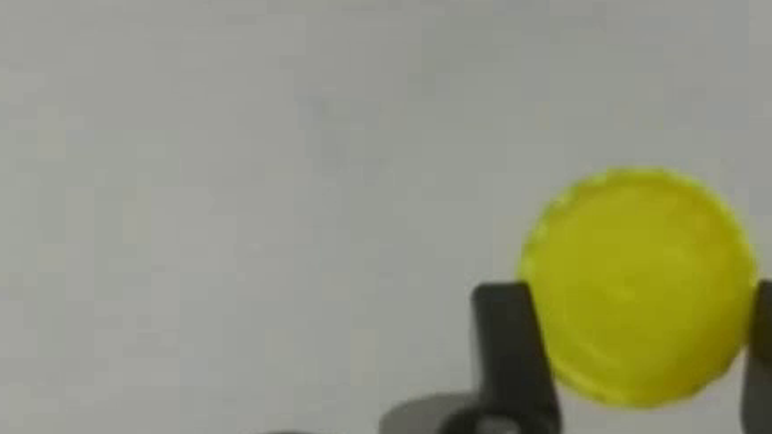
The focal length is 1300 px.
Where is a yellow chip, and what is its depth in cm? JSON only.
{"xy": [641, 260], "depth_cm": 16.7}
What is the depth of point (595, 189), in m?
0.169
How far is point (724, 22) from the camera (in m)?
0.218
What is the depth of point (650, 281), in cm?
16.6
